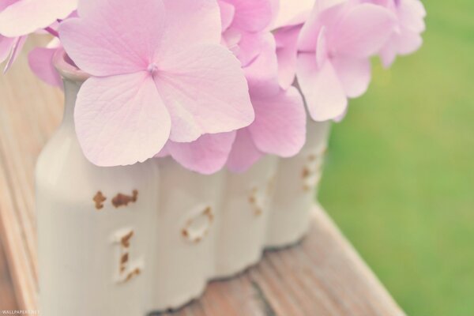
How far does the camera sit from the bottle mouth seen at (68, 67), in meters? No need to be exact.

0.36 m

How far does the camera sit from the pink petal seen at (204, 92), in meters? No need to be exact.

0.35 m

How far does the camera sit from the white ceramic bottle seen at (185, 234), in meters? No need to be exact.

0.42 m

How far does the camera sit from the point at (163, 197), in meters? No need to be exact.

0.41 m

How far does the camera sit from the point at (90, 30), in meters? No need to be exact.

0.34 m

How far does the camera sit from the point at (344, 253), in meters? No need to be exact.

0.50 m

